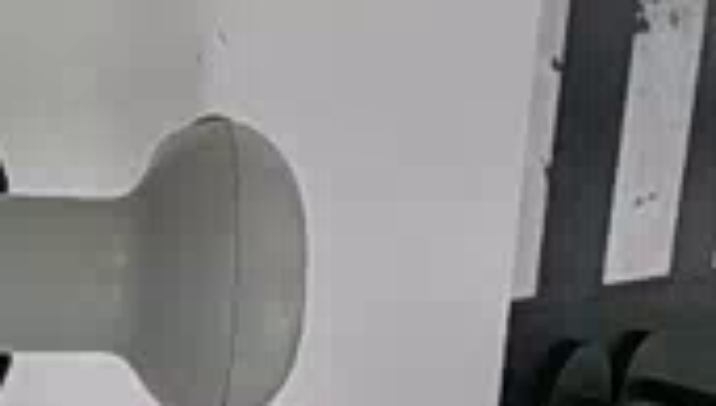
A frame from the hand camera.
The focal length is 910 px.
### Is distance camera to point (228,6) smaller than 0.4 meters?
Yes.

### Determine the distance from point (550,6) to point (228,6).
Roughly 1.70 meters.

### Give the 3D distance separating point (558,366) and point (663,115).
Roughly 0.74 meters.

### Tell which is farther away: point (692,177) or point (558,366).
Point (692,177).

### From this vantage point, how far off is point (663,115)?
Roughly 2.42 meters.

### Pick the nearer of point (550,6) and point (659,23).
Point (550,6).

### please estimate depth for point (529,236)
Roughly 1.99 meters.

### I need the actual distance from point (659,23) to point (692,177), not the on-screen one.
Roughly 0.51 meters.

